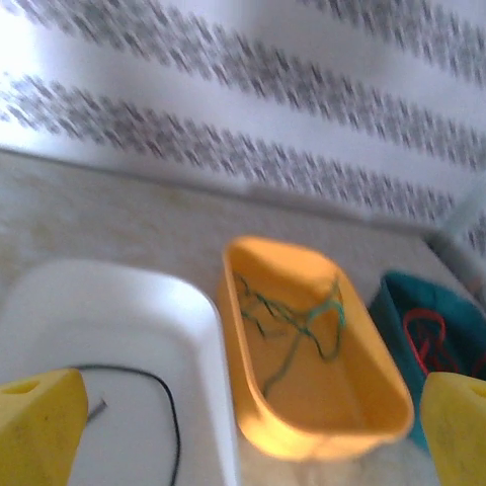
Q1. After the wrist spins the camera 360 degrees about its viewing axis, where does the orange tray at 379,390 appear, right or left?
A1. right

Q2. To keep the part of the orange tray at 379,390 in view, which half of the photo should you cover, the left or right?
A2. left

